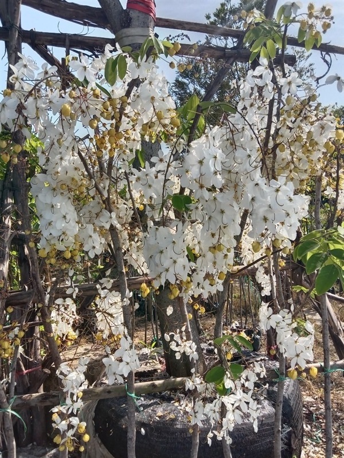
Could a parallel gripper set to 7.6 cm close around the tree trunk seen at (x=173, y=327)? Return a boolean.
False
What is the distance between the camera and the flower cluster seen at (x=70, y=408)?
137 cm.
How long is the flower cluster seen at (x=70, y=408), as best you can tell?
21 cm.
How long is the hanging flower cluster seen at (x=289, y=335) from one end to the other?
16 cm.
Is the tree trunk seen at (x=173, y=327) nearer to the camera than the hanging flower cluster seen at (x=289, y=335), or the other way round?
The hanging flower cluster.
